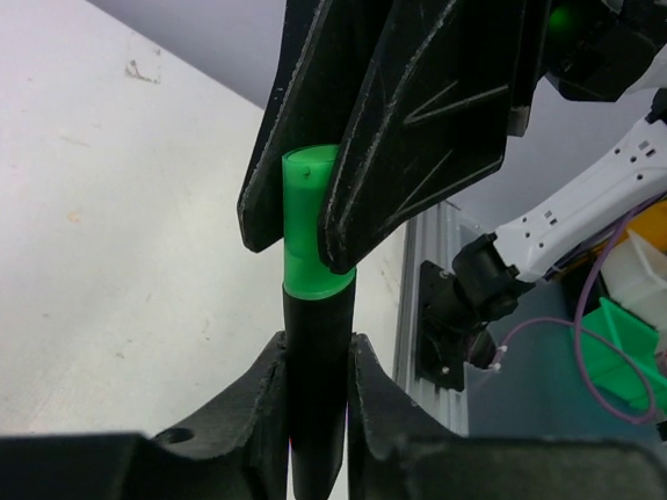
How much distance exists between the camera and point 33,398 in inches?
13.10

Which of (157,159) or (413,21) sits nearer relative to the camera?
(413,21)

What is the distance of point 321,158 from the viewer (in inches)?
3.97

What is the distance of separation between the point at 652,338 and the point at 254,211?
34.81 inches

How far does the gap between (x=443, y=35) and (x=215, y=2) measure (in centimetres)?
68.7

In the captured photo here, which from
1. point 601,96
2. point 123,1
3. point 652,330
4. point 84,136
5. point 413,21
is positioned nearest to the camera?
point 413,21

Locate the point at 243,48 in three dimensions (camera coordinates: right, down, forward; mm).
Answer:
(-141, -315, 716)

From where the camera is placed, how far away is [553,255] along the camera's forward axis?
0.46 metres

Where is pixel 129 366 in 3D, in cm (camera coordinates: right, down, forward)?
(-17.0, 9.7, 38.1)

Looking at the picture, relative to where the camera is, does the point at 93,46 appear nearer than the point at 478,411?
No

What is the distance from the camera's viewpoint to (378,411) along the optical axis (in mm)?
83

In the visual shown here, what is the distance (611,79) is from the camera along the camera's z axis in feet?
0.73

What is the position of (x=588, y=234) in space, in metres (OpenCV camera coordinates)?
(0.257, -0.015, 0.442)

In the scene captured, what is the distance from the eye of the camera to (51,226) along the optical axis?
422 millimetres

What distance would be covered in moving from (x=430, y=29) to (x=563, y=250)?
1.376ft

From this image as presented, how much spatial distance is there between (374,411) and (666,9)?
0.806 ft

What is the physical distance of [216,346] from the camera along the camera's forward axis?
0.43 m

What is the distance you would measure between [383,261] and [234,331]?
10.33 inches

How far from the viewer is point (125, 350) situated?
1.268ft

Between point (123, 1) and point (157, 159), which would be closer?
point (157, 159)

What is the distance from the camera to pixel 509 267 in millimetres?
488

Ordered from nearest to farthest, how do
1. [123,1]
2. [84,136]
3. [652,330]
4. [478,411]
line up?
[84,136] < [478,411] < [123,1] < [652,330]

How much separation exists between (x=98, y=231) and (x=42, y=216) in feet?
0.15
